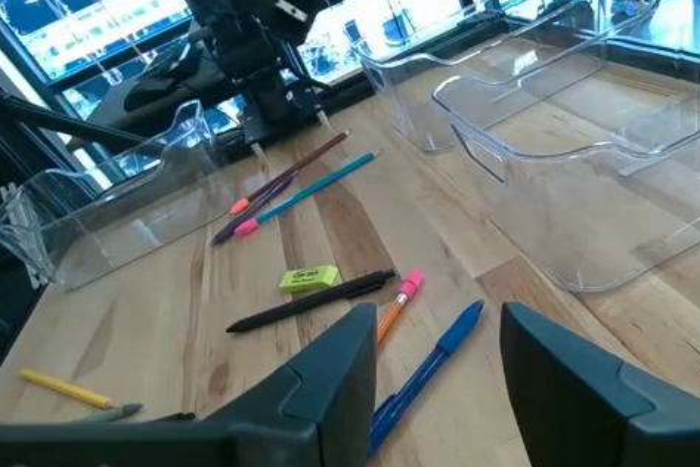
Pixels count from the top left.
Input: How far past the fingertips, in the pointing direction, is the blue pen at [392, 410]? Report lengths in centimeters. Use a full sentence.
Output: The forward distance from the fingertips along the approach axis to the blue pen at [392, 410] is 12.3 cm.
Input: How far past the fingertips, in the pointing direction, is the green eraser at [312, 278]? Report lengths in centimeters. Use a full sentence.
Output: The forward distance from the fingertips along the approach axis to the green eraser at [312, 278] is 26.5 cm.
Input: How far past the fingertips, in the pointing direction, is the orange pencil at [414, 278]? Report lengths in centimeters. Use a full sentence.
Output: The forward distance from the fingertips along the approach axis to the orange pencil at [414, 278] is 22.4 cm.
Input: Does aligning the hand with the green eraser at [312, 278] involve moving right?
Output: no
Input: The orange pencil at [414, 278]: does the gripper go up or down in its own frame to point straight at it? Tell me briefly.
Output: Move the gripper down.
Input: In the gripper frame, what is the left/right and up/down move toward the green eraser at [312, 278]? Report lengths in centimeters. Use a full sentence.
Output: Move the gripper 8.3 cm to the left and 11.4 cm down.
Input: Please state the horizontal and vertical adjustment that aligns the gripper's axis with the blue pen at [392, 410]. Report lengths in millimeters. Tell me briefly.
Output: Go 15 mm to the left and 129 mm down.
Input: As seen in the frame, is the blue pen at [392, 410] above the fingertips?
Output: No.
